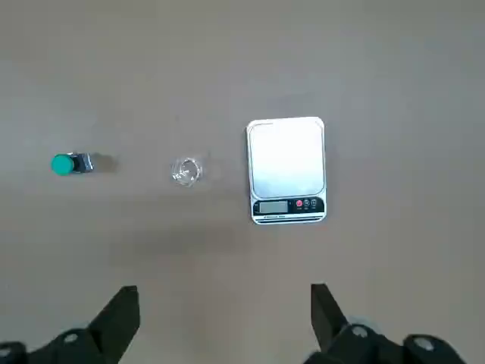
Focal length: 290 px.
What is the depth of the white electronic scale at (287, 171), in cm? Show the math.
Physical size: about 20.3 cm
Opposite edges: (284, 118), (289, 223)
Apparent size = sqrt((289 - 284)^2 + (223 - 118)^2) = 105 px
Depth = focal length * physical size / apparent size = 290 * 20.3 / 105 = 56.1 cm
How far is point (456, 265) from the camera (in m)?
0.604
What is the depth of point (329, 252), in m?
0.606
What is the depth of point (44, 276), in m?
0.624
